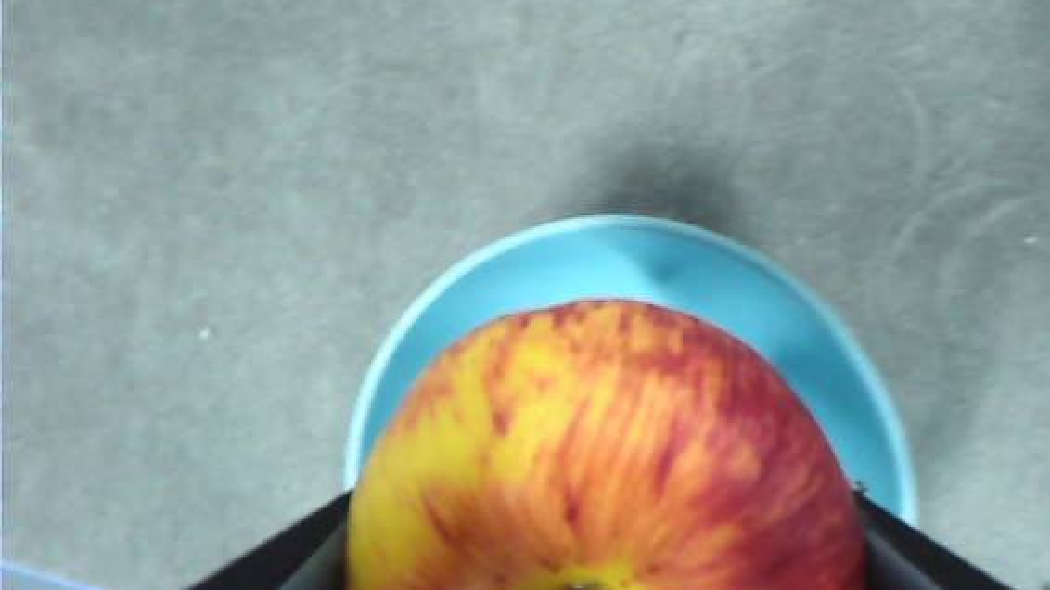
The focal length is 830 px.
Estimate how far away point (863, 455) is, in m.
0.175
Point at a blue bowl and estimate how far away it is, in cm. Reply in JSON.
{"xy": [587, 256], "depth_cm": 18.9}
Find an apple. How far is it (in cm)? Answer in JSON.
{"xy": [603, 529], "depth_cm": 9.0}
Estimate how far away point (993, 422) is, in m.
0.210
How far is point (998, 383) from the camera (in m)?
0.208
